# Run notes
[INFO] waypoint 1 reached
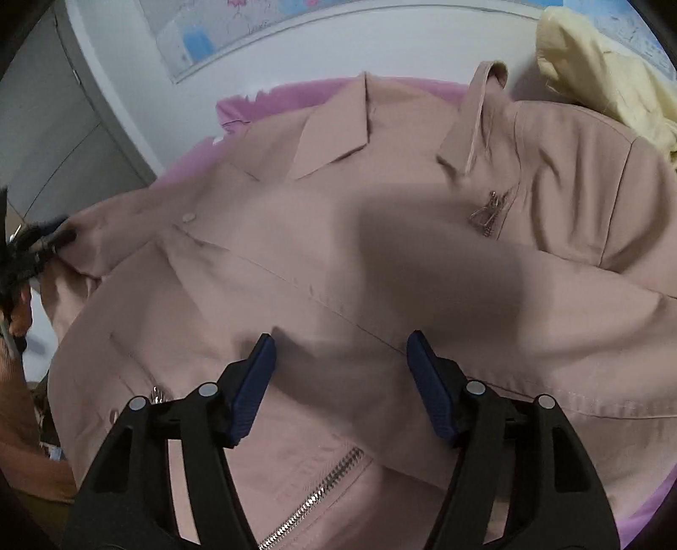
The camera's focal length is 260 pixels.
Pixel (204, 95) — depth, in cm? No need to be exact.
43

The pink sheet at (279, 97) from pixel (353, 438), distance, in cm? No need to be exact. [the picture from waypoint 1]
42

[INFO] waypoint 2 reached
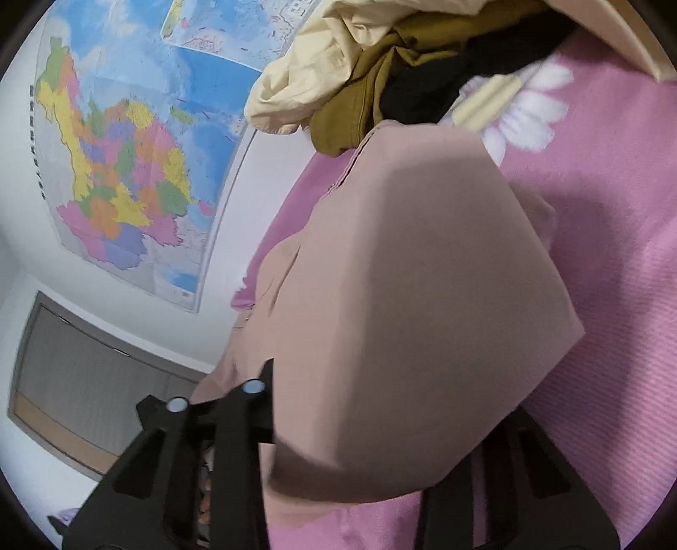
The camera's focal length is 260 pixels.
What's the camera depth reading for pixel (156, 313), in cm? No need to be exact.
83

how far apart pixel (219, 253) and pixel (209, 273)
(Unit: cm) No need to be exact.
10

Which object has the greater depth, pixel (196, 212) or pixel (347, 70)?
pixel (196, 212)

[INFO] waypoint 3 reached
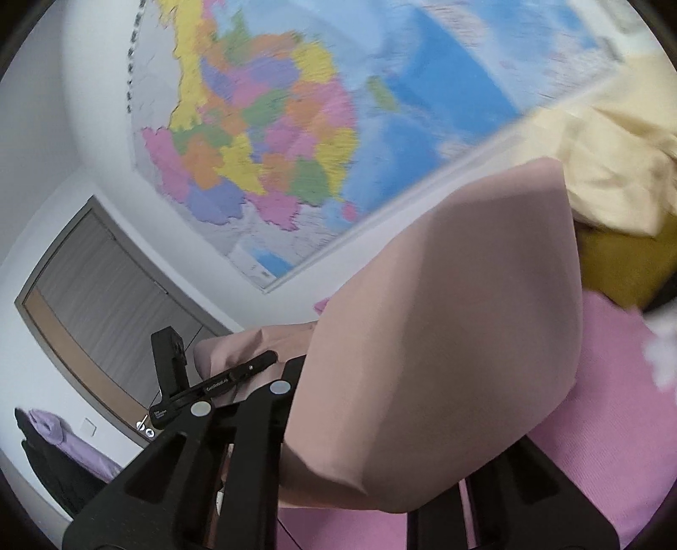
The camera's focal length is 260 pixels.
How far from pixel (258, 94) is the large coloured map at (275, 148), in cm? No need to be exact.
9

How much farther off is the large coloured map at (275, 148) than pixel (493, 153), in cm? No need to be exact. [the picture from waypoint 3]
14

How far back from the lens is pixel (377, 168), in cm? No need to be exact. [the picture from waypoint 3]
30

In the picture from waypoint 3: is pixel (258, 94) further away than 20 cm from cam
Yes.

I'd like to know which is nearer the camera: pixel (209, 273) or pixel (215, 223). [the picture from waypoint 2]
pixel (215, 223)

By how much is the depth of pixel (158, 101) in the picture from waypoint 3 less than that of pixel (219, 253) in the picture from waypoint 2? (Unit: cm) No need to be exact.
20

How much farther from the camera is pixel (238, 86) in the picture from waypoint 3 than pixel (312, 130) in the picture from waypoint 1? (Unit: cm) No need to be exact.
5

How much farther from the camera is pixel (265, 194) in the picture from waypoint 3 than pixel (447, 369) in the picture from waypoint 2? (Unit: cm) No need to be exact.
38

